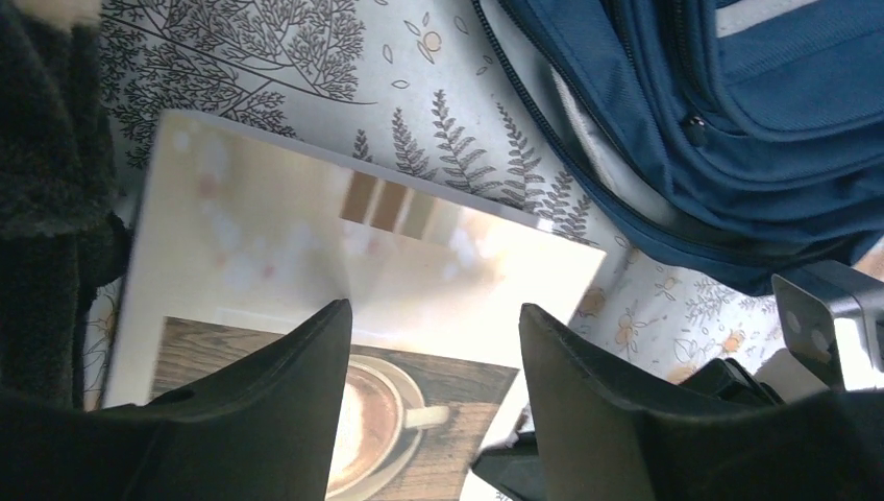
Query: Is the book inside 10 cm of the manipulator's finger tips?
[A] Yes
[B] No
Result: [A] Yes
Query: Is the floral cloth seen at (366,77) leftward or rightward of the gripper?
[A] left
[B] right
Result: [A] left
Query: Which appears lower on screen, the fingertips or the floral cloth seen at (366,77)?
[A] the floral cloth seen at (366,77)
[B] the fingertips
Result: [B] the fingertips
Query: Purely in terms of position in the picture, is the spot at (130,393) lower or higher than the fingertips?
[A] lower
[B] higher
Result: [A] lower
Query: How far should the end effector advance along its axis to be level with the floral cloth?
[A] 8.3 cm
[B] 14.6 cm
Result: [A] 8.3 cm
